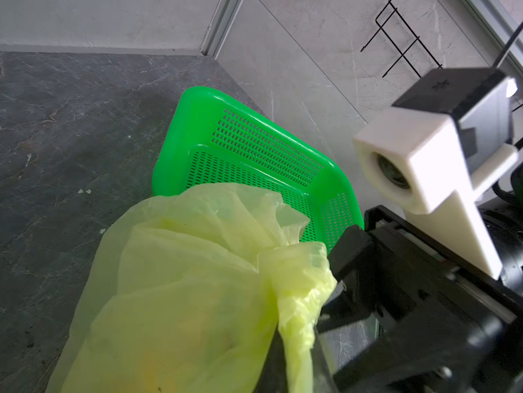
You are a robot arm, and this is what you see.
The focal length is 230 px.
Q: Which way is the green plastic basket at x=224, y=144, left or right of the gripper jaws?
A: Left.
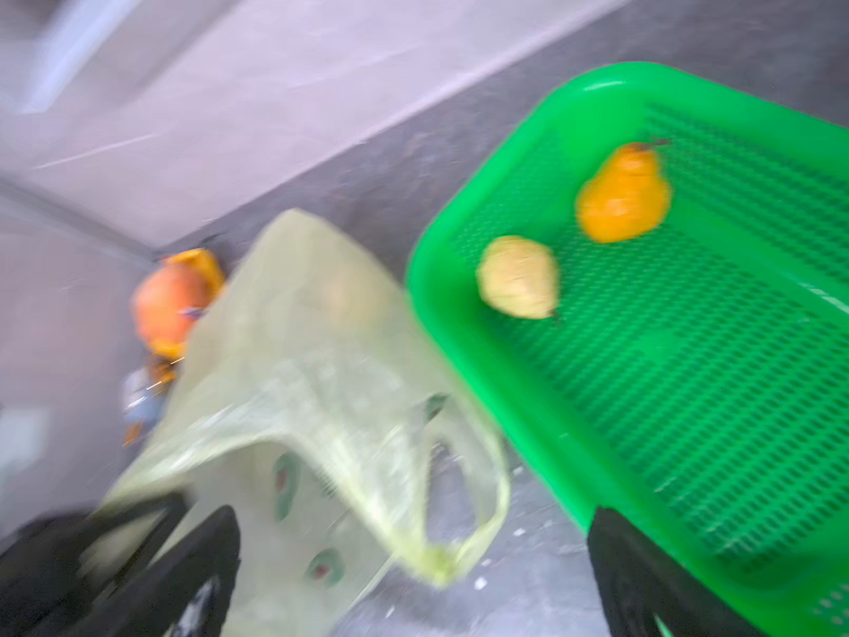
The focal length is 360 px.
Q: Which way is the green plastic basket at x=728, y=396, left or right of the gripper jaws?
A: Right.
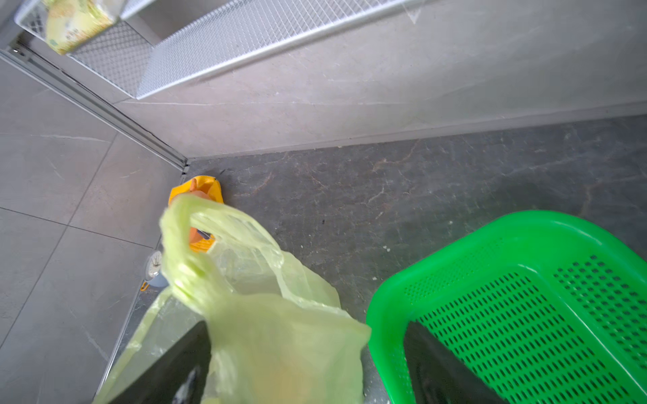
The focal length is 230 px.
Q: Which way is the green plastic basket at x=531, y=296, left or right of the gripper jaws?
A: Right.
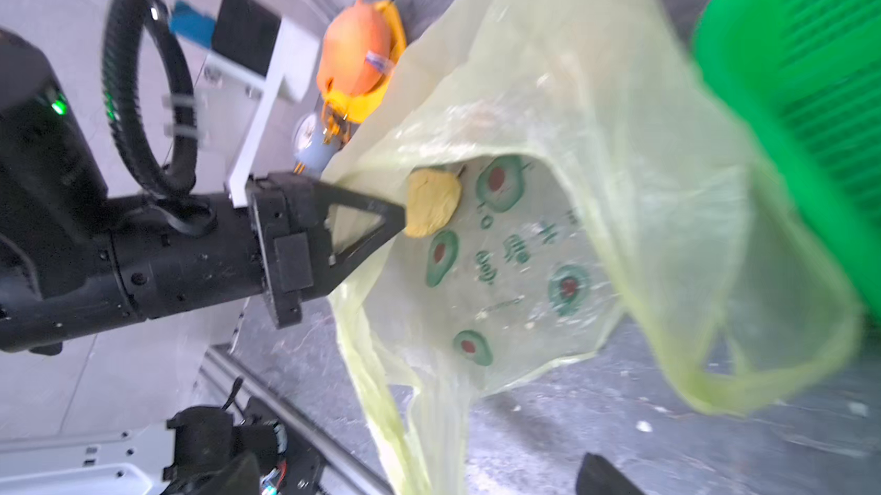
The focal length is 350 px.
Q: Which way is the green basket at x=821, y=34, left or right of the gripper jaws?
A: Right.
